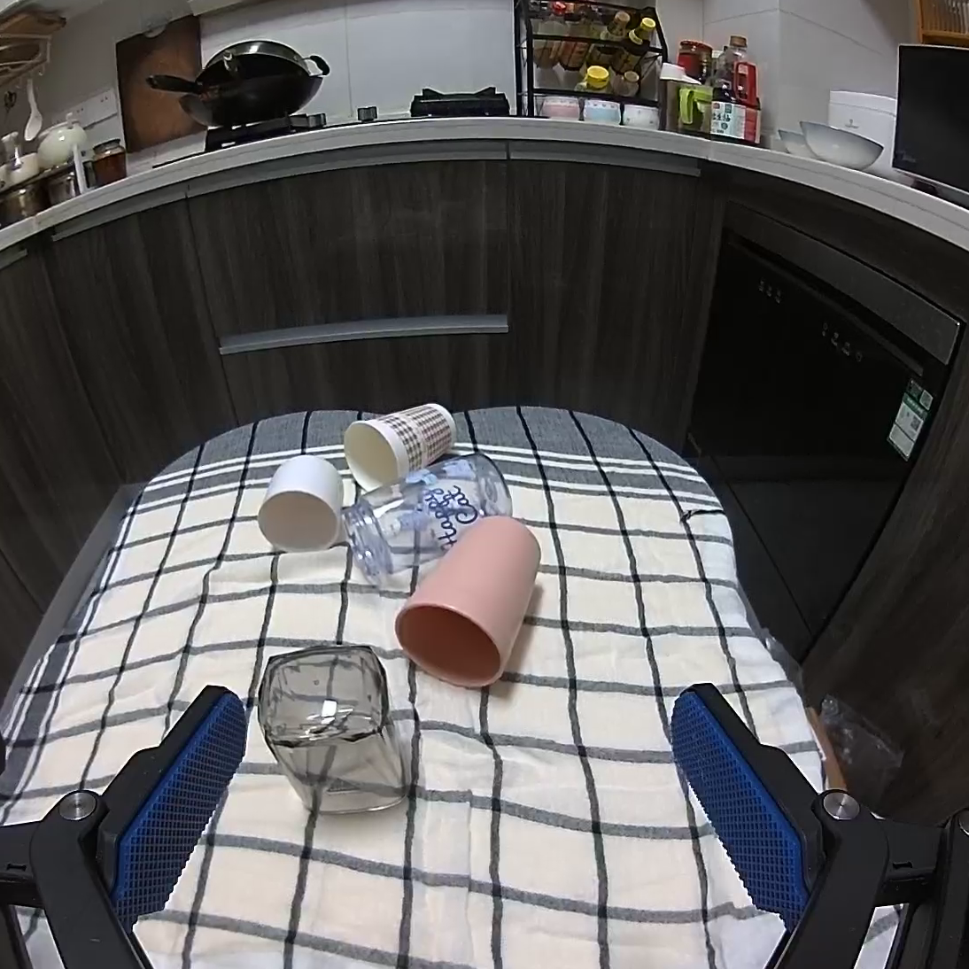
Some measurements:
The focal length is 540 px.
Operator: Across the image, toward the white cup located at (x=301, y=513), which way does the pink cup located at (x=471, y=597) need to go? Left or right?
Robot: left
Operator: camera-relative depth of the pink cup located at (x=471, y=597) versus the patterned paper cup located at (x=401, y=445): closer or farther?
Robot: closer
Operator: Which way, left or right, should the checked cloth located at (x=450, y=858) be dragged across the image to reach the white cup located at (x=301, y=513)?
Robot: left
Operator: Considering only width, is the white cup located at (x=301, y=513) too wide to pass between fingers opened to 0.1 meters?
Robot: no
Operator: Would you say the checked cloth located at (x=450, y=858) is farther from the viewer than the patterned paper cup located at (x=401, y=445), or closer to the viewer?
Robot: closer
